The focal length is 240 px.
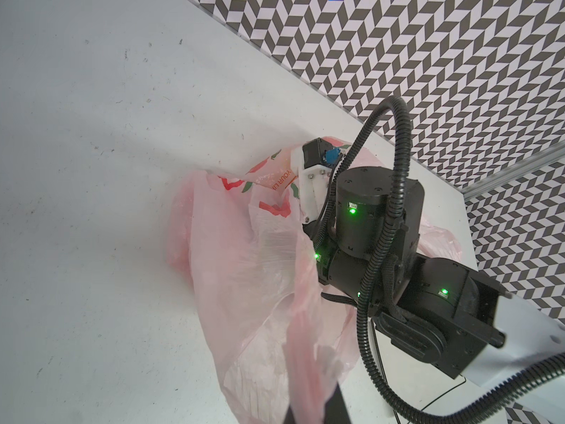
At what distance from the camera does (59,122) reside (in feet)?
0.995

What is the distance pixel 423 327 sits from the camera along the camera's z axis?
0.161 m

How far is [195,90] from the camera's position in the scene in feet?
1.330

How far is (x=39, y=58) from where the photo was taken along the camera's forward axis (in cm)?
31.8

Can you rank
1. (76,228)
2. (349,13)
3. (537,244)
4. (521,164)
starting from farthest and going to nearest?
(521,164) > (537,244) > (349,13) > (76,228)

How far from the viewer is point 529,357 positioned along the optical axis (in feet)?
0.413

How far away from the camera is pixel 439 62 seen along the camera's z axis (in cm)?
51.4

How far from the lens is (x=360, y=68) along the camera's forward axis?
539 millimetres

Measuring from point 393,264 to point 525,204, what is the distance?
836 mm

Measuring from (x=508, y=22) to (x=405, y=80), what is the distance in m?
0.191

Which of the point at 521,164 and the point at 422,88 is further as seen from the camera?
the point at 521,164

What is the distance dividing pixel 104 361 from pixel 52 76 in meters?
0.307

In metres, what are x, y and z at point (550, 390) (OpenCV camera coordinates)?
(0.159, 0.099, 0.117)

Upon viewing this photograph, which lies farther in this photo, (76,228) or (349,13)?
(349,13)

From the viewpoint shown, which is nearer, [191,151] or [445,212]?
[191,151]

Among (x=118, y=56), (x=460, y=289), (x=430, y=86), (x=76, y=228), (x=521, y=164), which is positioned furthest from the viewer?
(x=521, y=164)

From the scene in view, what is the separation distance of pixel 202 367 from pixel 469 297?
0.282m

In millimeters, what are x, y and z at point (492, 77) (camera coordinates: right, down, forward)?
(487, -293, 525)

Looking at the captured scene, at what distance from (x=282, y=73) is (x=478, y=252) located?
31.04 inches

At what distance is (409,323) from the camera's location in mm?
168

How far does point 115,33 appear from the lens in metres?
0.374

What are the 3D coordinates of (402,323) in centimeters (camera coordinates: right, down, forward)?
(9.3, 8.1, 17.1)

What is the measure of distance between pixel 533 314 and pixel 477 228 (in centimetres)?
78.5
